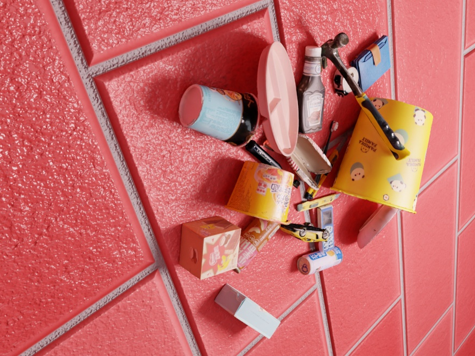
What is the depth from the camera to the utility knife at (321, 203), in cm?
130.2
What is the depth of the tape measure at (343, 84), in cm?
122.3
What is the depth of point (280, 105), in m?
0.987
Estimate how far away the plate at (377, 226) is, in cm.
145.3
